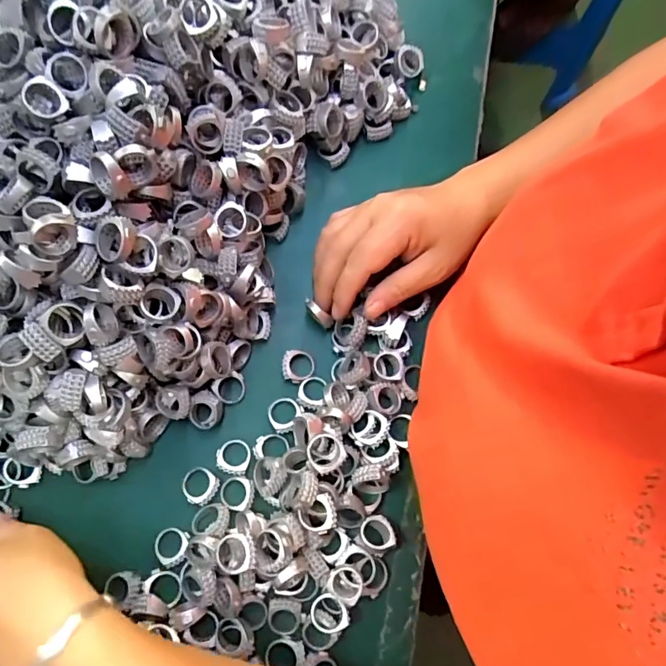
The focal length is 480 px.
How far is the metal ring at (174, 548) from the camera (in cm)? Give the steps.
Endpoints: (172, 527), (172, 568)
Actual size ≈ 2.7 cm
Size in pixels = 568 - 527 = 41 px
Depth = focal length · actual size / size in pixels = 480 · 2.7 / 41 = 31.6 cm
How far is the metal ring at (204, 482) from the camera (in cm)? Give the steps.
Endpoints: (201, 467), (201, 506)
Actual size ≈ 2.7 cm
Size in pixels = 506 - 467 = 39 px
Depth = focal length · actual size / size in pixels = 480 · 2.7 / 39 = 33.2 cm
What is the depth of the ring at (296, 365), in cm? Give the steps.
Endpoints: (298, 350), (298, 384)
Actual size ≈ 2.5 cm
Size in pixels = 384 - 350 = 34 px
Depth = focal length · actual size / size in pixels = 480 · 2.5 / 34 = 35.3 cm
